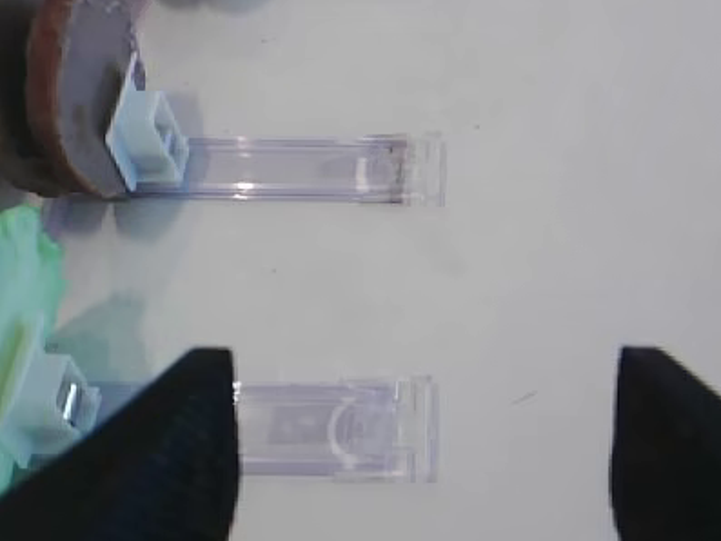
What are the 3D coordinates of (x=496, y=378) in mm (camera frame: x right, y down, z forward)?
(50, 40, 325)

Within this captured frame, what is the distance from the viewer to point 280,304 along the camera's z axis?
34.7 cm

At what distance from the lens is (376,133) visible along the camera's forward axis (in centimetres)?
39.3

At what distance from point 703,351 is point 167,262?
0.211 meters

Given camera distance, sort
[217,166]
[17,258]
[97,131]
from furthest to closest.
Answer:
1. [217,166]
2. [97,131]
3. [17,258]

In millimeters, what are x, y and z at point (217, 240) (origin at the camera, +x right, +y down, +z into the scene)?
(-58, -12, 365)

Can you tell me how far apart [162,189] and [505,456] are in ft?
0.585

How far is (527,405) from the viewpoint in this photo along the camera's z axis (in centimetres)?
31.8

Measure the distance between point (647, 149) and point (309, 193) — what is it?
0.492 feet

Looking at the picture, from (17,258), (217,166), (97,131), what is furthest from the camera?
(217,166)

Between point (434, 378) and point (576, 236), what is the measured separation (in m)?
0.087

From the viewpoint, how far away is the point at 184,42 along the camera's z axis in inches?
16.84

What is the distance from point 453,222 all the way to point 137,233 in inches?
5.06

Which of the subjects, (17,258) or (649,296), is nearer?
(17,258)

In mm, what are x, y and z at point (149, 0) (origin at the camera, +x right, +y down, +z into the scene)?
(-103, -133, 441)

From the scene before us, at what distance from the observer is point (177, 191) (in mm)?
378

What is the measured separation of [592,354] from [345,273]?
0.101m

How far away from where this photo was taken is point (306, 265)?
0.357 meters

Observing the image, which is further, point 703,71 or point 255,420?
point 703,71

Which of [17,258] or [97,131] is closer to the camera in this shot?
[17,258]

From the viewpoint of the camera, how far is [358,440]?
0.317 m

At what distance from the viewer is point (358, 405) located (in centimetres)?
32.3

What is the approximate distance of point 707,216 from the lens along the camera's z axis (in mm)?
362
